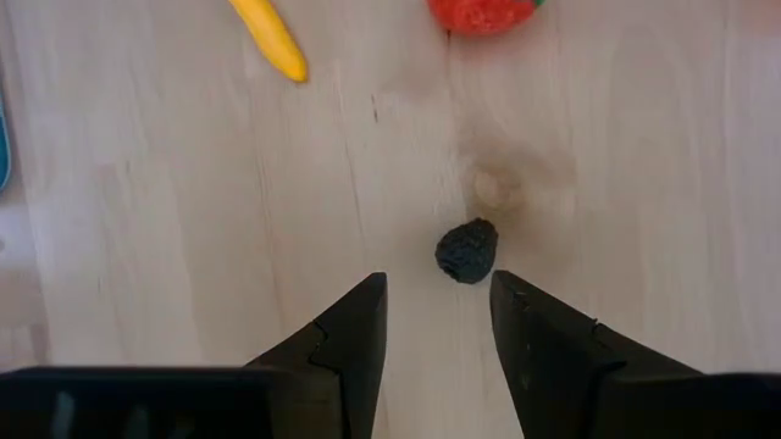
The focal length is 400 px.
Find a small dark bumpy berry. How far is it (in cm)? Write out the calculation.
Position in the image: (467, 244)
Edges: (447, 274), (494, 227)
Size in the image = √((494 - 447)² + (274 - 227)²) = 66 px
Physical size ≈ 2.6 cm
Distance = focal length × physical size / size in the image = 400 × 2.6 / 66 = 15.8 cm
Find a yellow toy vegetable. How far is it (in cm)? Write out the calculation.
Position in the image: (294, 68)
Edges: (259, 45), (286, 28)
Size in the image = √((286 - 259)² + (45 - 28)²) = 32 px
Physical size ≈ 1.4 cm
Distance = focal length × physical size / size in the image = 400 × 1.4 / 32 = 17.5 cm
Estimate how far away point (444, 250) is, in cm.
14.9
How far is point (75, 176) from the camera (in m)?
0.196
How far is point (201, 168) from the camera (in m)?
0.185
